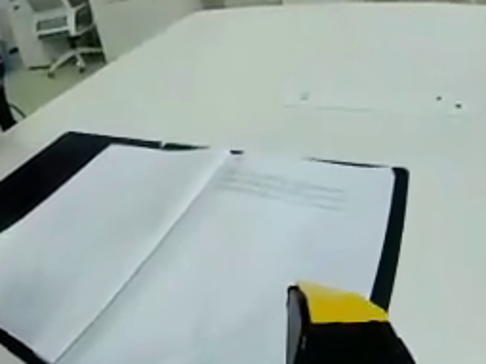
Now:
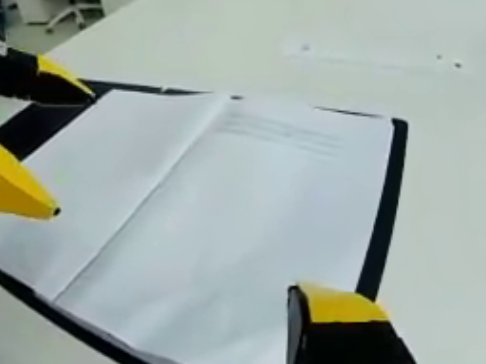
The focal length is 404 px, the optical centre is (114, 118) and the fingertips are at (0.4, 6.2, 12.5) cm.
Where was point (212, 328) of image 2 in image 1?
out of view
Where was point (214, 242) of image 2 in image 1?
[213, 304]
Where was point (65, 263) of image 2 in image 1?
[66, 325]
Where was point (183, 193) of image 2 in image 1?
[183, 253]
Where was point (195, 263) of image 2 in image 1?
[194, 325]
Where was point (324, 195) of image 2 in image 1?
[325, 250]
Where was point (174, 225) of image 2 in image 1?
[173, 287]
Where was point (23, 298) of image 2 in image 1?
[23, 357]
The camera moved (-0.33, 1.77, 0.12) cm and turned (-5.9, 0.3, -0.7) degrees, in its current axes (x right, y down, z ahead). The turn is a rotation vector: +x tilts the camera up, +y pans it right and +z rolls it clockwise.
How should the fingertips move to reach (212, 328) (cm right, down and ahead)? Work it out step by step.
In image 1: out of view, so can't triangulate
Estimated depth ≈ 21.6 cm
Right of the camera ≈ 5.9 cm
Down from the camera ≈ 12.7 cm
From the fingertips = (right, down, depth) - fingertips = (5.9, 12.7, 21.6) - (0.4, 6.2, 12.5) = (5.5, 6.5, 9.1) cm
Between the fingers? no
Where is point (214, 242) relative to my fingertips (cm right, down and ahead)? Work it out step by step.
In image 1: (213, 304)
Lens distortion: too large to triangulate
Estimated depth ≈ 27.8 cm
Right of the camera ≈ 7.2 cm
Down from the camera ≈ 9.1 cm
From the fingertips = (right, down, depth) - fingertips = (7.2, 9.1, 27.8) - (0.4, 6.2, 12.5) = (6.8, 2.9, 15.3) cm
Between the fingers? no
